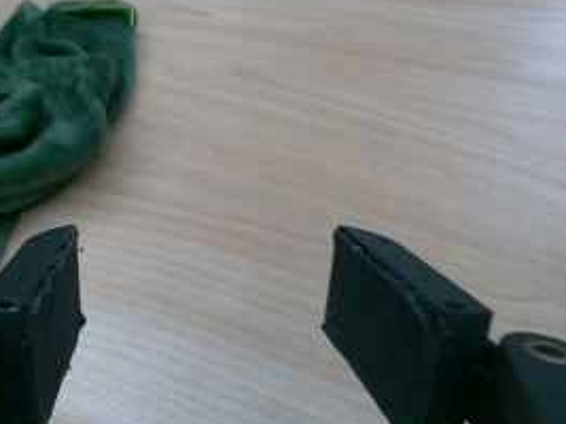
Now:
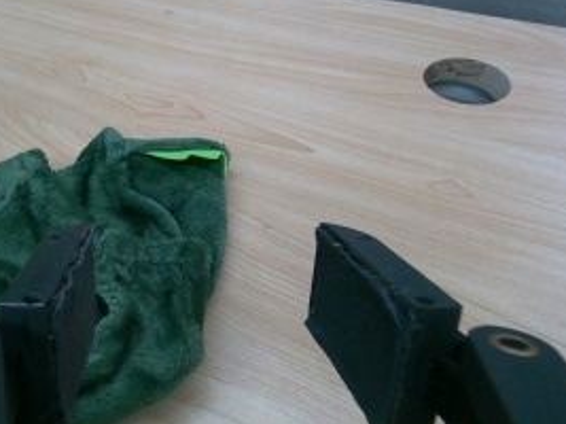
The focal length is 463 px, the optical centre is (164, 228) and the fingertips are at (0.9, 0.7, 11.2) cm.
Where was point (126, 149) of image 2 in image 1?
[41, 11]
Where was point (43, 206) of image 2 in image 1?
out of view
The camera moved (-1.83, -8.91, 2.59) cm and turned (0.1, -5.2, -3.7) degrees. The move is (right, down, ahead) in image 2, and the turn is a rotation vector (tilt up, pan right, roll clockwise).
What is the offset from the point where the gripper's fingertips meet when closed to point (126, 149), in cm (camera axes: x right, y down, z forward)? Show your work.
In image 1: (41, 11)
Lens distortion: small
With the camera's turn undone = (41, 11) rotated by (-0.1, 5.2, 3.7) degrees = (99, 10)
Parallax in y = 10 - 149 = -139 px
Pixels from centre = 10 - 228 = -218 px
Depth = (focal length * move down - pixels from centre * move ahead) / parallax = (463 * (-8.91) - (-218) * 2.59) / (-139) = (-4125.33 - (-564.62)) / (-139) = -3560.71 / (-139) = 25.6 cm
Right of the camera = (x - centre x) * depth / focal length = (126 - 164) * 25.6 / 463 = -2.1 cm
Down from the camera = (y - centre y) * depth / focal length = (149 - 228) * 25.6 / 463 = -4.4 cm
Offset = (right, down, depth) - fingertips = (-2.1, -4.4, 25.6) - (0.9, 0.7, 11.2) = (-3.0, -5.1, 14.4) cm
Would the fingertips close on that exact spot? no
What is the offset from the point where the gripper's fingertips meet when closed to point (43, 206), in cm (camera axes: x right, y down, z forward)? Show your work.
In image 1: out of view, so can't triangulate
Estimated depth ≈ 23.8 cm
Right of the camera = (x - centre x) * depth / focal length = (43 - 164) * 23.8 / 463 = -6.2 cm
Down from the camera = (y - centre y) * depth / focal length = (206 - 228) * 23.8 / 463 = -1.1 cm
Offset = (right, down, depth) - fingertips = (-6.2, -1.1, 23.8) - (0.9, 0.7, 11.2) = (-7.1, -1.8, 12.6) cm
Would the fingertips close on that exact spot? no
